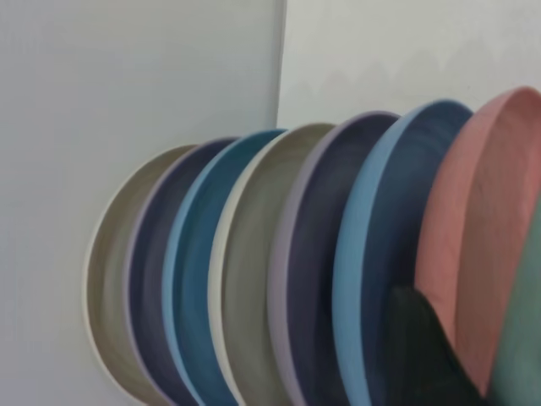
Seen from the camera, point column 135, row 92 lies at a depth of 43.9 cm.
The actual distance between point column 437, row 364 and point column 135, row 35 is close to 41.2 cm.
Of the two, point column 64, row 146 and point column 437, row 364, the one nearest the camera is point column 437, row 364.
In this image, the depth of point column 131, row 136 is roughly 43.5 cm.
